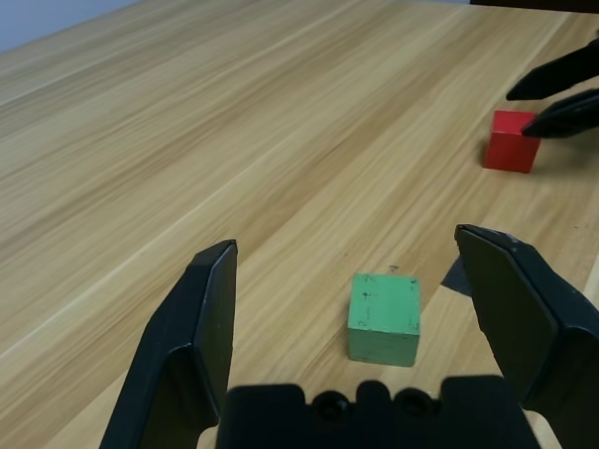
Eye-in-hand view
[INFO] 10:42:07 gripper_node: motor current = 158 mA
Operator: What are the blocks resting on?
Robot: A light wood-grain tabletop
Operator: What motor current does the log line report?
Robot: The log line reports a motor current of 158 mA.
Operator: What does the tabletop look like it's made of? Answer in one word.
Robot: Wood
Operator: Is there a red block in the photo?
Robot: Yes, there is.
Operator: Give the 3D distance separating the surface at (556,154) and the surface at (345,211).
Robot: about 21.4 cm
